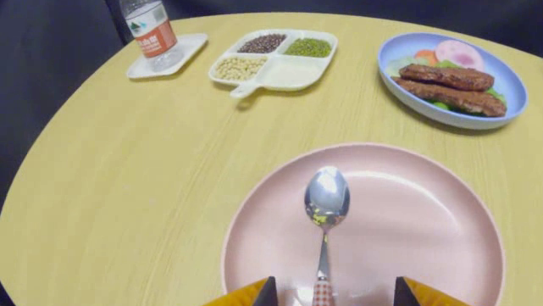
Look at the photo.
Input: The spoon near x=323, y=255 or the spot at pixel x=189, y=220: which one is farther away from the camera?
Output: The spot at pixel x=189, y=220 is farther.
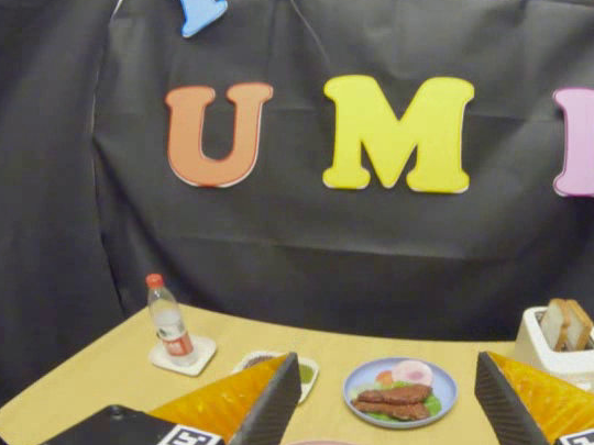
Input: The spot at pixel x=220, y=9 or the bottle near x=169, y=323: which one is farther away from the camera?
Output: The spot at pixel x=220, y=9 is farther.
